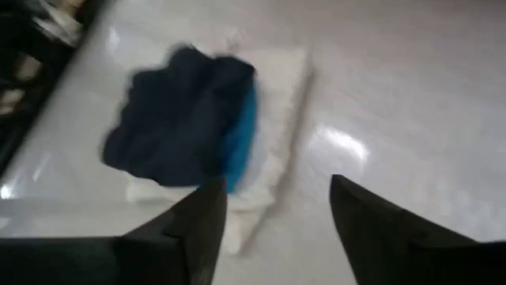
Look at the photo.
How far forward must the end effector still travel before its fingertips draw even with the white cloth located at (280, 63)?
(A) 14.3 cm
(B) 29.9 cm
(B)
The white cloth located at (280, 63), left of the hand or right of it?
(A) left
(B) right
(B)
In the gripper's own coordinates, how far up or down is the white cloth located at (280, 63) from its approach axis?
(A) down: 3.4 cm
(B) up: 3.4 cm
(B)
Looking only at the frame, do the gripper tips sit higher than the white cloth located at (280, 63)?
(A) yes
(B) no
(B)
